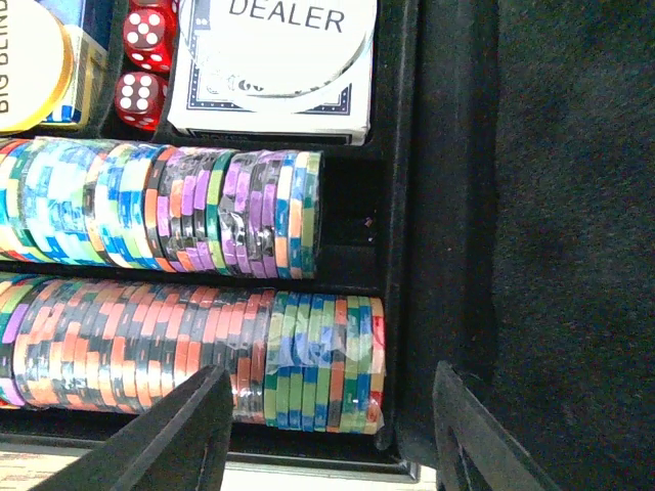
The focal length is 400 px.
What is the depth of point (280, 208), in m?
0.108
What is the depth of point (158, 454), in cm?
5.8
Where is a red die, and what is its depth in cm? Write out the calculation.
Pixel: (139, 97)
Endpoints: (132, 125), (145, 73)
Apparent span = √((145 - 132)² + (125 - 73)²) = 54 px
Actual span ≈ 1.9 cm
Depth = focal length · actual span / apparent span = 400 · 1.9 / 54 = 14.1 cm
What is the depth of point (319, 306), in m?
0.113
